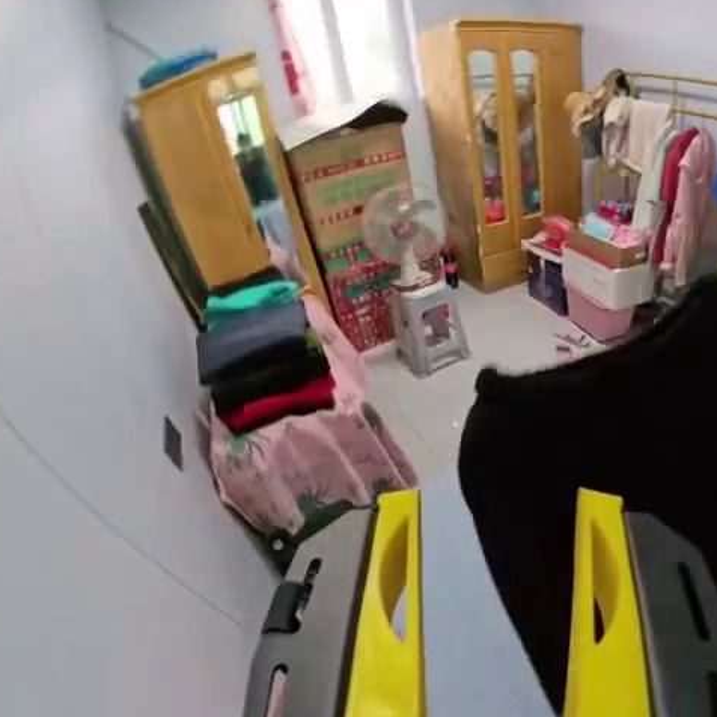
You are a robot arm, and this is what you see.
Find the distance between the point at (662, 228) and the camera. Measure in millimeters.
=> 1948 millimeters.
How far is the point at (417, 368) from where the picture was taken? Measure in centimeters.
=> 261.5 centimeters.
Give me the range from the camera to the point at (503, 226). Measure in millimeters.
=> 3096 millimeters.
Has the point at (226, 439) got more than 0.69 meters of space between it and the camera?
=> Yes.
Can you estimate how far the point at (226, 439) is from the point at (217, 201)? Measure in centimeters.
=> 132.3 centimeters.
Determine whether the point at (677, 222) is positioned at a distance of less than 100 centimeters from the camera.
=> No.
